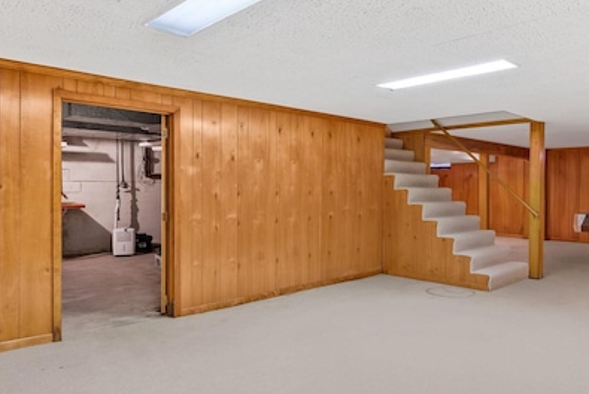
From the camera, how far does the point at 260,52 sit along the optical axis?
3058 mm

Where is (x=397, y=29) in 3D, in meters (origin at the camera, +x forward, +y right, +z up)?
(2.50, 0.59, 0.95)

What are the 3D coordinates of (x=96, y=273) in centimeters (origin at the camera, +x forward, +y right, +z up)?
(675, -280, -109)

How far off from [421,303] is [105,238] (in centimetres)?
657

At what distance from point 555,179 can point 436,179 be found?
4.97 m

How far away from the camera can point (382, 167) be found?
250 inches

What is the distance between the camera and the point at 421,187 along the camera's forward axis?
21.3ft

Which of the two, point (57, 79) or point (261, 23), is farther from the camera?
point (57, 79)

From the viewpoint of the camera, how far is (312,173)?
18.1 ft

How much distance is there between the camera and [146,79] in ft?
12.8

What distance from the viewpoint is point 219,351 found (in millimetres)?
3418

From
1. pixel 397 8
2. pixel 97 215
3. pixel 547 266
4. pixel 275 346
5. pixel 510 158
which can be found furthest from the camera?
pixel 510 158

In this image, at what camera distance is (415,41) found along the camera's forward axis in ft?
8.84

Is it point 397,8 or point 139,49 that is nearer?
point 397,8

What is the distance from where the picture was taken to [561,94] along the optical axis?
13.5ft

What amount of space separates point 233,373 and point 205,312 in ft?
5.30

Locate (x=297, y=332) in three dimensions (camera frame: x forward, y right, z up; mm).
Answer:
(3830, 38, -1135)

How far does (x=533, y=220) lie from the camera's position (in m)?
5.82

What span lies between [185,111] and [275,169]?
47.3 inches

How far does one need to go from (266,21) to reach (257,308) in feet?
9.97

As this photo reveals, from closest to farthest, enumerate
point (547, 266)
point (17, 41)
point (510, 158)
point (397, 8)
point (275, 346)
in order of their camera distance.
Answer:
point (397, 8) < point (17, 41) < point (275, 346) < point (547, 266) < point (510, 158)

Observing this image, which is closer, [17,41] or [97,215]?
[17,41]

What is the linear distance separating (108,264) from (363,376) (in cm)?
577
